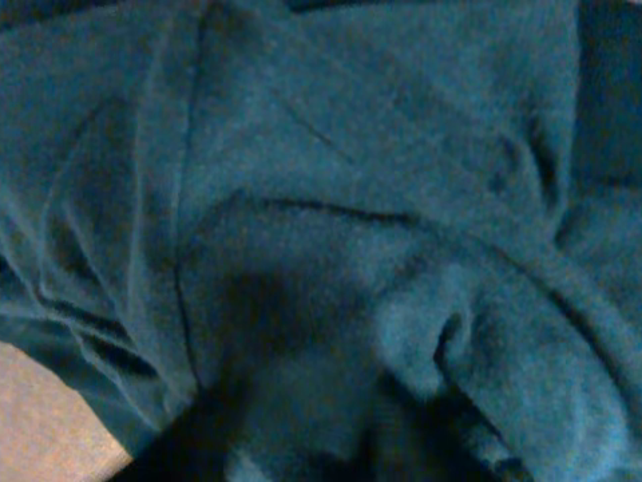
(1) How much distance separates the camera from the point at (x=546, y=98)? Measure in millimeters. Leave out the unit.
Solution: 117
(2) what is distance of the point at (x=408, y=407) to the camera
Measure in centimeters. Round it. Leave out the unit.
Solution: 8
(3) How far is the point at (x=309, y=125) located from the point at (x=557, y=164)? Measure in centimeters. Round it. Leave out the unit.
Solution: 7
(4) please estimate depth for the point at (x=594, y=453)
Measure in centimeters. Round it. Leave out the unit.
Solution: 12
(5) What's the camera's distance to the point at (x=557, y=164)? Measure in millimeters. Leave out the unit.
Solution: 121
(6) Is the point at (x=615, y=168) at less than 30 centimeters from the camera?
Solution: Yes
